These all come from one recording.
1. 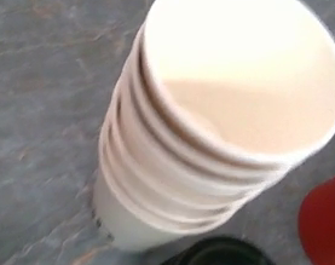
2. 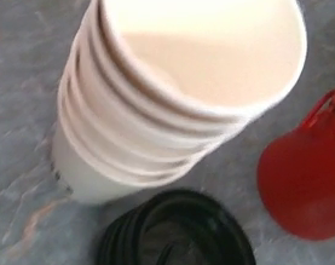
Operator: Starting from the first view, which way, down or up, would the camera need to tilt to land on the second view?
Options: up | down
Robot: down
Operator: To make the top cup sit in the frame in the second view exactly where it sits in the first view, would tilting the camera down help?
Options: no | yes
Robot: no
